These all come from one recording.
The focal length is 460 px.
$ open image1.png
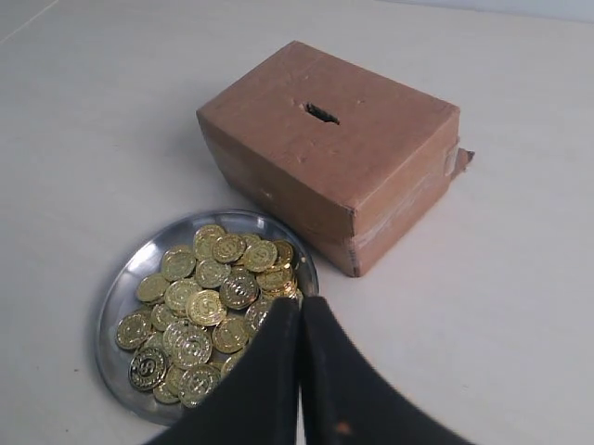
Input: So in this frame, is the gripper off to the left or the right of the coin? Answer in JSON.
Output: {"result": "right"}
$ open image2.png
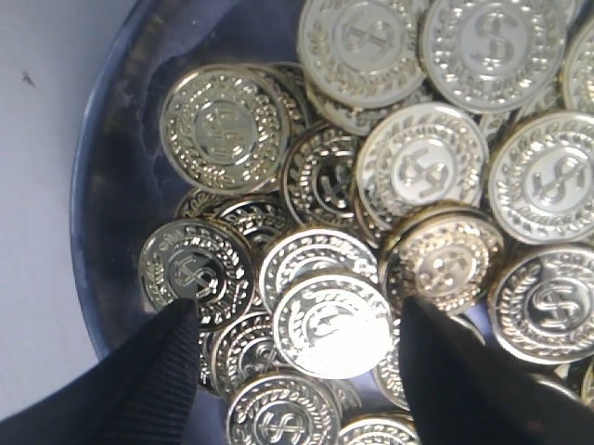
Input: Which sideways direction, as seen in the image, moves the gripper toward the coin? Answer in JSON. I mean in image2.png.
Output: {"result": "right"}
